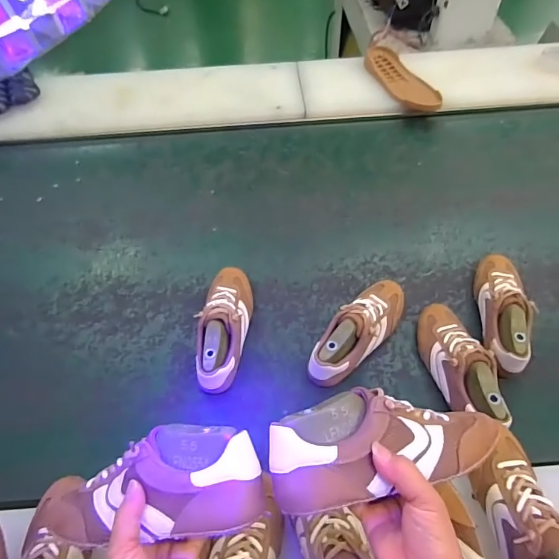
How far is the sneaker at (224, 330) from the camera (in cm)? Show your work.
Edges: (236, 267), (203, 391)
Real size parallel to the image plane ≈ 21.9 cm
Size in the image = √((236 − 203)² + (391 − 267)²) = 128 px
Focal length ≈ 420 px
Distance = focal length × real size / size in the image = 420 × 21.9 / 128 = 71.9 cm
